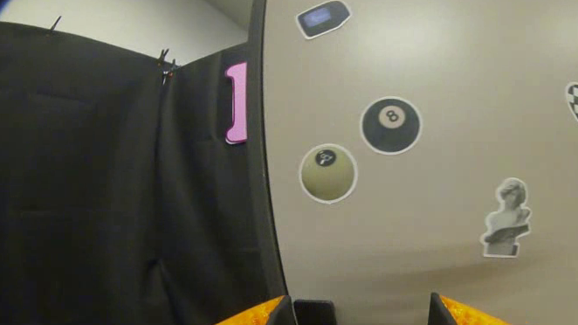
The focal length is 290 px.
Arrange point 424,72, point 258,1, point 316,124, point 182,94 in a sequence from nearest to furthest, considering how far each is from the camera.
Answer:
1. point 424,72
2. point 316,124
3. point 258,1
4. point 182,94

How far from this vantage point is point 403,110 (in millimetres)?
196

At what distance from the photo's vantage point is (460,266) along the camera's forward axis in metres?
0.160

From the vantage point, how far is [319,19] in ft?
0.801

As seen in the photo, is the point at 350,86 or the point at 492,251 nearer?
the point at 492,251

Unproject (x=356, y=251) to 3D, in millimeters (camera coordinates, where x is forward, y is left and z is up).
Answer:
(200, -50, -78)

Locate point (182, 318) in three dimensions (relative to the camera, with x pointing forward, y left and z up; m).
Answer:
(0.738, 0.390, -0.549)

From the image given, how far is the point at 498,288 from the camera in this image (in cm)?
14.3

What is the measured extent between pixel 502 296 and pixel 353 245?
129 mm

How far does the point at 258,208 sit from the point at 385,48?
191 millimetres

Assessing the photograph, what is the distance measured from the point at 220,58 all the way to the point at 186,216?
27.54 inches

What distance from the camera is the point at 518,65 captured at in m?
0.152

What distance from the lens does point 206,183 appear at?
0.786 meters

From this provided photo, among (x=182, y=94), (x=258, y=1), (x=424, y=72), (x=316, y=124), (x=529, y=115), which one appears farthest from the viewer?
(x=182, y=94)

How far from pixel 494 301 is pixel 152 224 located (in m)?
0.882

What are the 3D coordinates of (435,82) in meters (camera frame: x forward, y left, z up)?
(0.186, -0.108, 0.073)

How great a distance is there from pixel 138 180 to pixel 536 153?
3.090ft

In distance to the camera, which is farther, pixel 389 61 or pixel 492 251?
pixel 389 61

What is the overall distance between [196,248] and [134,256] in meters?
0.242

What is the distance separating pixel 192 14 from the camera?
2.364 metres

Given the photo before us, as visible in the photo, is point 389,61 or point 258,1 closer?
point 389,61

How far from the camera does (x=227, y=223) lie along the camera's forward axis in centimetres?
75.8

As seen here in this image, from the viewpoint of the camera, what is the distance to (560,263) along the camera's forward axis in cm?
11.9
